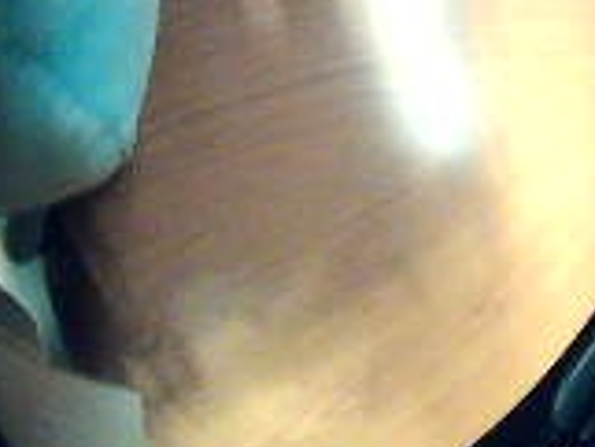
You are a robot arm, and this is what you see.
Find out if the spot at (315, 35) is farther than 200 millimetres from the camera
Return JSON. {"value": false}
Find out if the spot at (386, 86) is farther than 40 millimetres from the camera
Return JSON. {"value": true}
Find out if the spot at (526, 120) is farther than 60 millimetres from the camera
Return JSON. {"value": true}
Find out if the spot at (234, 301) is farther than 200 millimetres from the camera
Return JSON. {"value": false}
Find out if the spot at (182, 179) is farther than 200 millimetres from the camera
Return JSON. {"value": false}
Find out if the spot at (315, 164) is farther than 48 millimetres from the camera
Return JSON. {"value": true}
